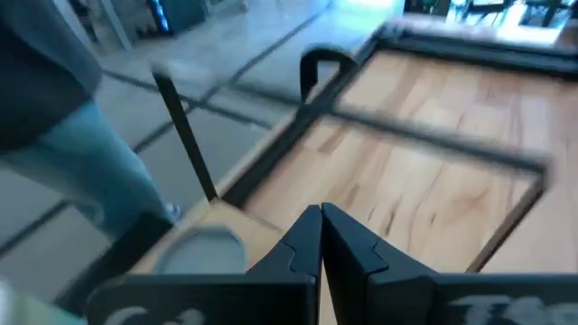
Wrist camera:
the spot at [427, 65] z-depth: 49 centimeters
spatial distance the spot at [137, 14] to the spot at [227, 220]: 337 centimeters
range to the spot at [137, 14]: 287 centimeters
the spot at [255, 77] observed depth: 216 centimeters
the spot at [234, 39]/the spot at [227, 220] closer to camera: the spot at [227, 220]
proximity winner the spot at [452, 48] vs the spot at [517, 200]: the spot at [517, 200]
